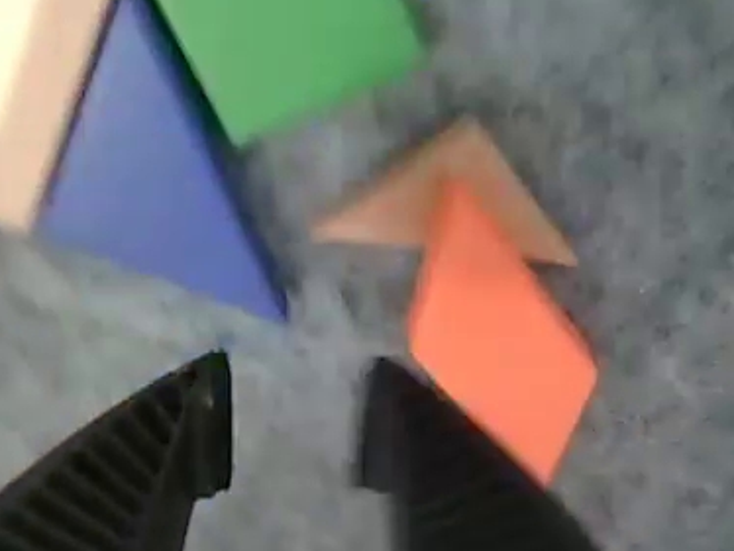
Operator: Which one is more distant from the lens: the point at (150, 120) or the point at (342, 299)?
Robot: The point at (342, 299).
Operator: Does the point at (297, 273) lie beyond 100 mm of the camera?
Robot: Yes.
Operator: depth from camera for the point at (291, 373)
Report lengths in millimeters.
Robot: 175 mm.
